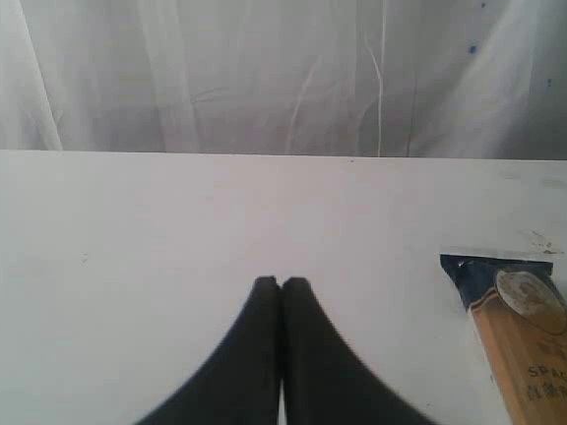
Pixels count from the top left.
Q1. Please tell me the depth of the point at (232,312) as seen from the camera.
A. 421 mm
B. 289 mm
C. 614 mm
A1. A.

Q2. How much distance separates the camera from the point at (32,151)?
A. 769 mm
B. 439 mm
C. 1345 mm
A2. A.

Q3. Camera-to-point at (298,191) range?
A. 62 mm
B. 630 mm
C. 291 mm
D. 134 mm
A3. B.

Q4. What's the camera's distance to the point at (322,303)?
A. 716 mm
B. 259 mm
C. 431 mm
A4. C.

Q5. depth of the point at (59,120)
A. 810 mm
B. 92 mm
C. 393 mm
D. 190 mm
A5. A.

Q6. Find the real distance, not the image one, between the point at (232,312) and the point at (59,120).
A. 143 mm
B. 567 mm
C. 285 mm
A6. B.

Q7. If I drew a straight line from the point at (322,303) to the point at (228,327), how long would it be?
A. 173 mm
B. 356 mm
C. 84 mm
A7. C.

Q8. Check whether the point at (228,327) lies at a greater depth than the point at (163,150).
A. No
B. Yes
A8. A.

